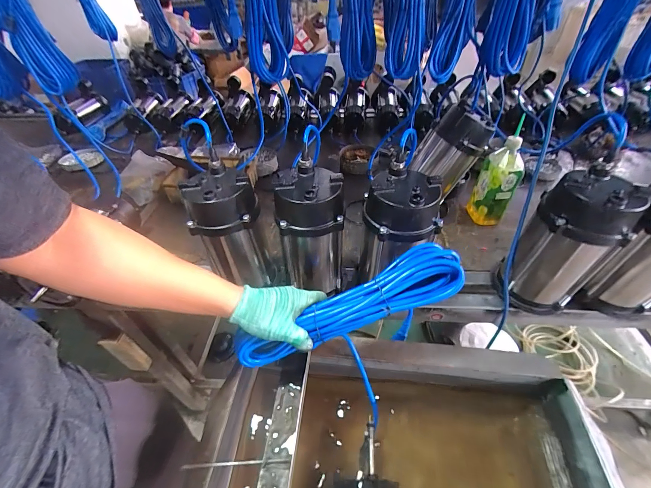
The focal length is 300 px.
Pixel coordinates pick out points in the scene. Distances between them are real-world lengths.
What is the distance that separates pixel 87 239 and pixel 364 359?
1.489 ft

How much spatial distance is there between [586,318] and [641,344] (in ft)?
3.718

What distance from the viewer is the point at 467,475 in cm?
54.3

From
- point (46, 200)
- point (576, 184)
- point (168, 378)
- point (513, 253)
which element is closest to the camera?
point (46, 200)

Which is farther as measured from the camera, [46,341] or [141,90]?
[141,90]

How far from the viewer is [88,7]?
0.858 meters

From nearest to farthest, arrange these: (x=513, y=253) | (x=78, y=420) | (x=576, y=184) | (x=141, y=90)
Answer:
(x=78, y=420), (x=576, y=184), (x=513, y=253), (x=141, y=90)

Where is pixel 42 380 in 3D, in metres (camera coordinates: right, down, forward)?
(-0.321, 0.155, 0.336)

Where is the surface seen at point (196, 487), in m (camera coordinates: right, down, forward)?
(-0.181, 0.342, 0.414)

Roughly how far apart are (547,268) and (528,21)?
0.483 m

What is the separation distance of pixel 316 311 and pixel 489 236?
0.525 metres

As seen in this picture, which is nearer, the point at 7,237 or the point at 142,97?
the point at 7,237

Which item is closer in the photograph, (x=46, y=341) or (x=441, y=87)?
(x=46, y=341)

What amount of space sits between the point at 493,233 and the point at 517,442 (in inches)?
17.36

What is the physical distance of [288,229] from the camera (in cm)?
47.9

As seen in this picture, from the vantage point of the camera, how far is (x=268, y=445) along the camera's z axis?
44.1cm

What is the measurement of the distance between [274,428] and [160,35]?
3.628 feet

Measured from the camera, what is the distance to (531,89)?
1.167 metres

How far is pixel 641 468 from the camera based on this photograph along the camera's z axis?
0.958m

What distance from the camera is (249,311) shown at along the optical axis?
40.8 cm

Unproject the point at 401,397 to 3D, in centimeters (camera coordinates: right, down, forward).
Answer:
(15.6, 31.6, 60.7)

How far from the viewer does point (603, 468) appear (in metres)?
0.416

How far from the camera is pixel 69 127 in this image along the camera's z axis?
44.75 inches
